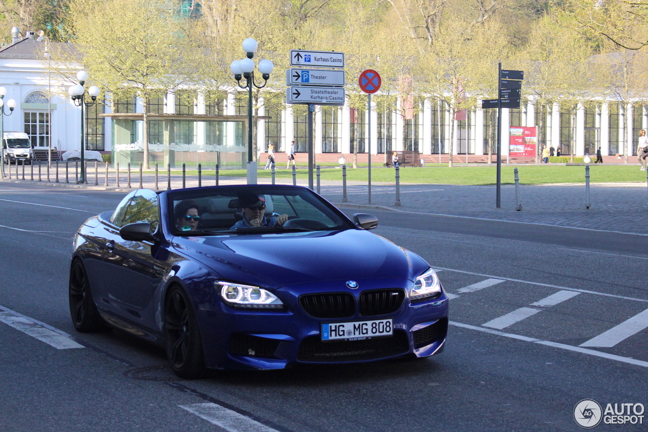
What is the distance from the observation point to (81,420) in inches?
182

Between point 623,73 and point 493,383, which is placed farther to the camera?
point 623,73

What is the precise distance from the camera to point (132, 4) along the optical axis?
162ft

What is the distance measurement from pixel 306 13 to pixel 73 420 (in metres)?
74.0

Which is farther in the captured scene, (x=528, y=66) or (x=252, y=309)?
(x=528, y=66)

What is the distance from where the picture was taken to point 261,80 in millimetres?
55500

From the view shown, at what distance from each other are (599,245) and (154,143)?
112ft

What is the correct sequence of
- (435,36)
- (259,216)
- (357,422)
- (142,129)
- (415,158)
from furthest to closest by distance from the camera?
(435,36)
(415,158)
(142,129)
(259,216)
(357,422)

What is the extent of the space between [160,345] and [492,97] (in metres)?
59.9

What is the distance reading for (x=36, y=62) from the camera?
228 ft

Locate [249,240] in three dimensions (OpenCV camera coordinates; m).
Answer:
(-0.51, 0.17, 5.87)

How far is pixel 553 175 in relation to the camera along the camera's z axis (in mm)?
41062

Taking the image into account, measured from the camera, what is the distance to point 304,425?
4.51 metres

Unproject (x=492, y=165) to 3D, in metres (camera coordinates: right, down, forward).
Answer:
(12.83, -3.87, 65.00)

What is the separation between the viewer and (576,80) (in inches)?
2731

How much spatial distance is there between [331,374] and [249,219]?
1405 millimetres

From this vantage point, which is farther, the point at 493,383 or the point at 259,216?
the point at 259,216

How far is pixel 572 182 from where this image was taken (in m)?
34.1

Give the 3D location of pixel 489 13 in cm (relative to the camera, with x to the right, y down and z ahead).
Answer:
(1497, -1836, 7744)

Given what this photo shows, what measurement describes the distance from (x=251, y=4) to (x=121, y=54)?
12545 millimetres

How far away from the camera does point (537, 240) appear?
1438 centimetres

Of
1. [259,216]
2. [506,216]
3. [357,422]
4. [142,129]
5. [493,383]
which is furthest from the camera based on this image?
[142,129]

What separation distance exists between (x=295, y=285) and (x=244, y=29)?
52.8 meters
